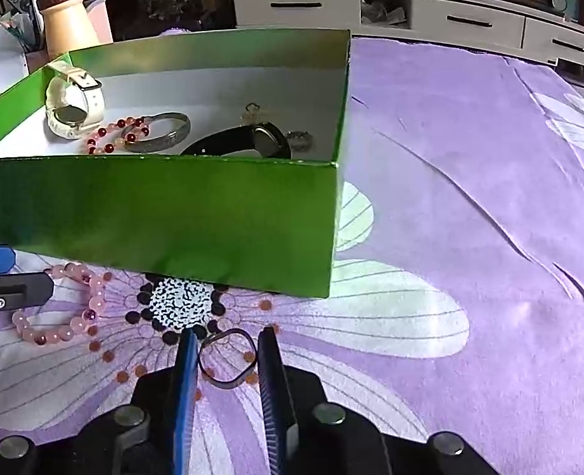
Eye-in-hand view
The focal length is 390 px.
Depth of pixel (247, 2) from the viewer?
I'd estimate 1590 millimetres.
At what distance from the camera does pixel (364, 403) appear?
145 millimetres or so.
closer to camera: pixel (215, 85) or pixel (300, 349)?
Pixel (300, 349).
Pixel (247, 2) is how far from pixel (61, 91)?
I'd say 1607 millimetres.
Distance of pixel (300, 349) relative to pixel (215, 85)?
About 251 millimetres.
What's the depth of pixel (260, 73) in this frame?
Its depth is about 310 millimetres.
Is pixel (61, 91) nearer to the camera than pixel (357, 236), or the other way round?
Pixel (357, 236), I think.
